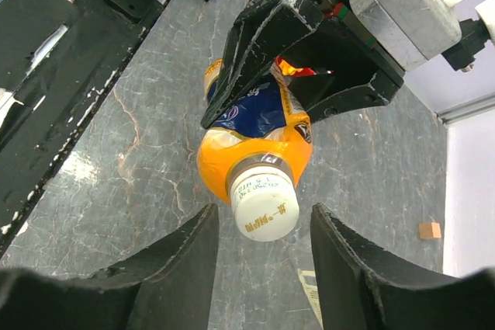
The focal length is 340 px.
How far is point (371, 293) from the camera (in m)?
0.063
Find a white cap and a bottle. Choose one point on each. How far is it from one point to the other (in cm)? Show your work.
White cap: at (264, 199), depth ≈ 14.3 cm
Bottle: at (257, 147), depth ≈ 17.0 cm
Gap across the image ≈ 2.4 cm
Depth gap = 17.0 - 14.3 = 2.7 cm
Total distance = √(gap across the image² + depth gap²) = √(2.4² + 2.7²) = 3.6 cm
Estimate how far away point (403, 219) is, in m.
0.652
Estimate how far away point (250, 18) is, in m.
0.205
